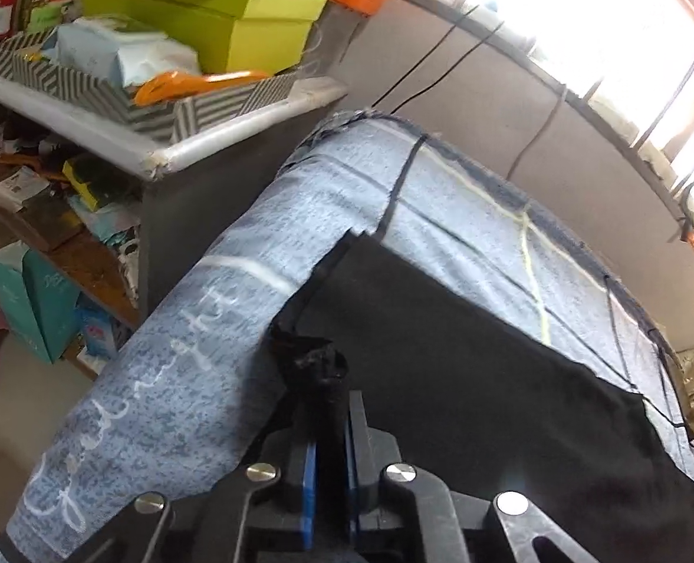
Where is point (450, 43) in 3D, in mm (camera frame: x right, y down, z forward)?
(183, -414, 515)

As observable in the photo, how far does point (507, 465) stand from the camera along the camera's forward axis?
0.156 m

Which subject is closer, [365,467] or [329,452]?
[365,467]

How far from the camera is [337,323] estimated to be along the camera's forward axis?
164 millimetres

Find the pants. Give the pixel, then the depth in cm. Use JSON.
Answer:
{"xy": [482, 361], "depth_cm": 19.6}

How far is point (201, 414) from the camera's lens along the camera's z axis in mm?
109

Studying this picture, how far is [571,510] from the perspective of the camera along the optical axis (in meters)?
0.151

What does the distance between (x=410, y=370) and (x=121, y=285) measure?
42.6cm

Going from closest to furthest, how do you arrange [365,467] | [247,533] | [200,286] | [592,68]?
[247,533] < [365,467] < [200,286] < [592,68]

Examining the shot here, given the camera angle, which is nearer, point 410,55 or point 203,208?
point 203,208

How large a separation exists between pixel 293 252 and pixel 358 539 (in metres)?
0.142

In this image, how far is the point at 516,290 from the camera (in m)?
0.289

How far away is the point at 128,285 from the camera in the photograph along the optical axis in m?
0.426

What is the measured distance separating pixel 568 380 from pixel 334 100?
1.701 feet

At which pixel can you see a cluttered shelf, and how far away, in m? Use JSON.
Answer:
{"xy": [191, 20], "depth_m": 0.244}

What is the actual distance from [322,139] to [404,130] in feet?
0.427

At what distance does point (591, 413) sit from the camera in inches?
8.56

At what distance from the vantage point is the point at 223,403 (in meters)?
0.115

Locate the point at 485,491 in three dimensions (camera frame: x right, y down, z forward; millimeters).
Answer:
(67, 97, 141)
